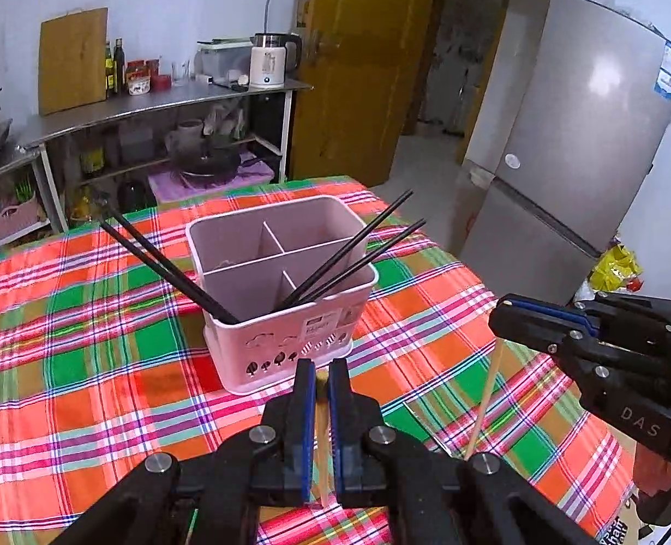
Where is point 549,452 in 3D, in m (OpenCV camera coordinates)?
(0.245, 0.200, 0.282)

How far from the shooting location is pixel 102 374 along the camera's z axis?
0.27m

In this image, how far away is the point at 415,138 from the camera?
3242 mm

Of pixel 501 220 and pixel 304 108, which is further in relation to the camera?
pixel 304 108

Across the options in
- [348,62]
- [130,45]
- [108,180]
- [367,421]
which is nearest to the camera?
[367,421]

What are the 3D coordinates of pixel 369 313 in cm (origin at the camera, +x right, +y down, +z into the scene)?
(4.1, 5.0, 40.5)

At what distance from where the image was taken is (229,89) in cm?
116.4

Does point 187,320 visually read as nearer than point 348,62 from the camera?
Yes

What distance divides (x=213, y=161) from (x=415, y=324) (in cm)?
121.0

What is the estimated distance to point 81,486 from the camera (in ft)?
0.61

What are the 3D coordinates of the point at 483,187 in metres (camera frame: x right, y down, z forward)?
(1.240, -0.712, 2.553)

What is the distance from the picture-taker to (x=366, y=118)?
1783 millimetres

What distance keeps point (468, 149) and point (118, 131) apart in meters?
2.83

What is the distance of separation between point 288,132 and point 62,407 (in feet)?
4.60

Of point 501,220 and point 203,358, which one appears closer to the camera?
point 203,358

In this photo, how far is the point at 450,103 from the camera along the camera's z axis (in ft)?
11.49

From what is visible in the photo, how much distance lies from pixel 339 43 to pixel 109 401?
1.65m

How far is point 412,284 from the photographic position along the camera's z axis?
0.45 meters

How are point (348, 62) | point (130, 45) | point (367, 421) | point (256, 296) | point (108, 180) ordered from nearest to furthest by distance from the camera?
point (367, 421), point (256, 296), point (130, 45), point (108, 180), point (348, 62)

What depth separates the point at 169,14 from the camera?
1.03 m

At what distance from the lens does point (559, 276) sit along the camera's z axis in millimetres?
990

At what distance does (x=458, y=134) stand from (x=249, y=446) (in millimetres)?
4331
